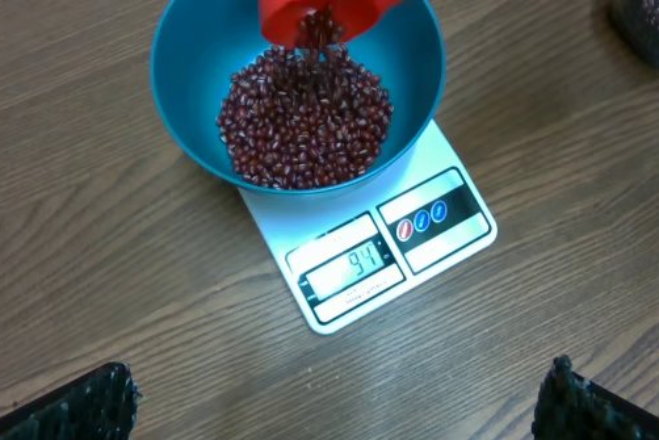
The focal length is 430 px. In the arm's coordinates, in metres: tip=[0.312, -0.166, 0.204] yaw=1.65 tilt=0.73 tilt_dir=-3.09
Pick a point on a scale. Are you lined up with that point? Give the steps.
Scale: at (374, 264)
Spot straight below the gripper: (335, 368)
Offset right in the picture ≈ 0.028 m
Offset up in the picture ≈ 0.070 m
Picture right, in the arm's axes = (cos(yaw), sin(yaw)) = (cos(1.65), sin(1.65)) = (-0.079, 0.997)
Picture up, in the arm's axes = (-sin(yaw), cos(yaw)) = (-0.997, -0.079)
Move = offset right * picture right + offset up * picture up = 0.028 * (-0.079, 0.997) + 0.070 * (-0.997, -0.079) = (-0.072, 0.022) m
New position = tip + move = (0.312, -0.166) + (-0.072, 0.022) = (0.240, -0.144) m
Distance to move = sqrt((-0.072)^2 + 0.022^2) = 0.075 m
Lined up (within 0.02 m)? 0.075 >= 0.02, so no
